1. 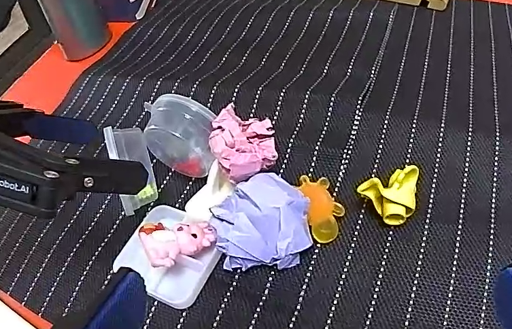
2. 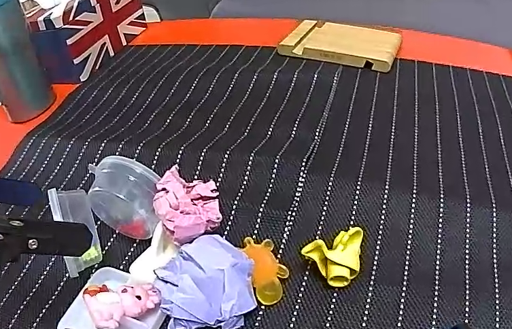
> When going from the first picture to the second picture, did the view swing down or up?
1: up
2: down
1
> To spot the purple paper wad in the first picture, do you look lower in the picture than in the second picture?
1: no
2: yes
1
